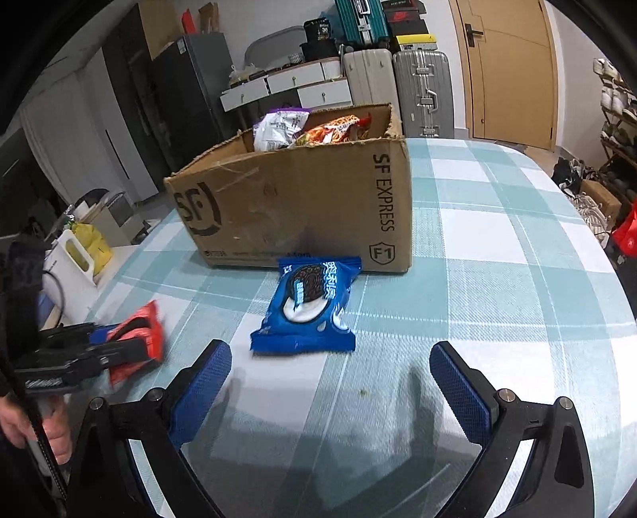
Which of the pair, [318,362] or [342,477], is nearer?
[342,477]

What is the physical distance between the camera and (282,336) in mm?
159

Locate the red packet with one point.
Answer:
(139,331)

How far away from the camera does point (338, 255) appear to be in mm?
195

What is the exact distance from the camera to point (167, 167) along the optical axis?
2300mm

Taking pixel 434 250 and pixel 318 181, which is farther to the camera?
pixel 434 250

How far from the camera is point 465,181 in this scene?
28.4 cm

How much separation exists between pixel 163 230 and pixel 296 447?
46.7 centimetres

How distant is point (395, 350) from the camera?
0.507 ft

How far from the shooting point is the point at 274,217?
0.18m

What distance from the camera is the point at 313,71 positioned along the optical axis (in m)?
1.32

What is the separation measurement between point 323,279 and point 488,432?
0.14 metres

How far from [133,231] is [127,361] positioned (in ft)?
6.62

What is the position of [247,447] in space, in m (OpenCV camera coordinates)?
(-0.054, 0.113, 0.126)

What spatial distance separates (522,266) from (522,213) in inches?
3.79

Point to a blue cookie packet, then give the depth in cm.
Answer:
(307,307), 16.0 cm

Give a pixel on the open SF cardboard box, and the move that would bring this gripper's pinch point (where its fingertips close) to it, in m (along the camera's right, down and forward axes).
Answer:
(299, 207), offset (-0.022, -0.085, 0.040)

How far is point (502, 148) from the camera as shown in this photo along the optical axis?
1.175ft

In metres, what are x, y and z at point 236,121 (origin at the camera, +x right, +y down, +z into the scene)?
(-0.892, -1.477, 1.894)

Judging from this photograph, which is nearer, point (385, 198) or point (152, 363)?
point (385, 198)
